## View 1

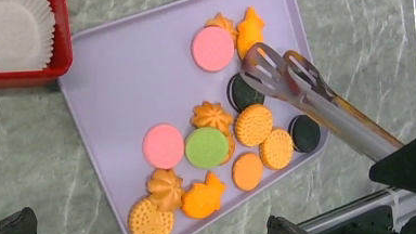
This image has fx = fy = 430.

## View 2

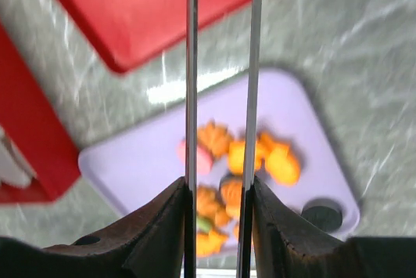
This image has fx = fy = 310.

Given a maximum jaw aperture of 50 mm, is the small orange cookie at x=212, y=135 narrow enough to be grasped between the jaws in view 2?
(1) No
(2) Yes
2
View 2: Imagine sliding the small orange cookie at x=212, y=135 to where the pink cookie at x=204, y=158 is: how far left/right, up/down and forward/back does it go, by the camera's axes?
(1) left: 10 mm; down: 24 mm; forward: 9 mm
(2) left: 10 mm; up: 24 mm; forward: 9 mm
1
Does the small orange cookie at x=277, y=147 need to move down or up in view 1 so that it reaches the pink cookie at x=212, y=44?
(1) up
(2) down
1
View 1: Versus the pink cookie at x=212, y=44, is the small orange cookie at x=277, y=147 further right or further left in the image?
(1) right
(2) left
1
